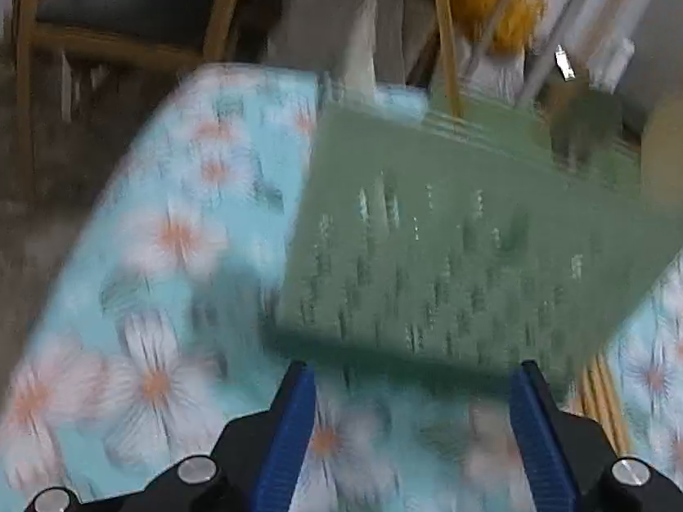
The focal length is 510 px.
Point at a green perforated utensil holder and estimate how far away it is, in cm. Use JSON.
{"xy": [448, 256], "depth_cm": 21.8}
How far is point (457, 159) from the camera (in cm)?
18.8
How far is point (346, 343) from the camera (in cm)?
25.1
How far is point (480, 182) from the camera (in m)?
0.195
